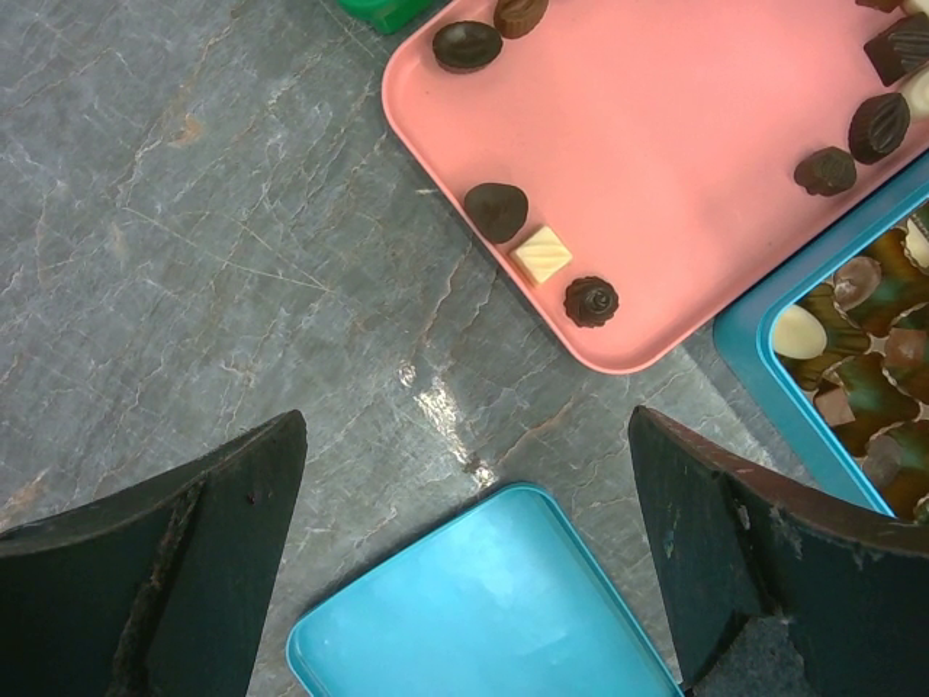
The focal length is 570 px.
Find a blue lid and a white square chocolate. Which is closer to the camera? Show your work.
Blue lid: pixel (479, 610), depth ~ 33.8 cm
White square chocolate: pixel (543, 254), depth ~ 30.5 cm
Compare the depths: 30.5 < 33.8
Closer to the camera: white square chocolate
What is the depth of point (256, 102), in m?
0.32
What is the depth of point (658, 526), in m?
0.13
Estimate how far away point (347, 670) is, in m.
0.34
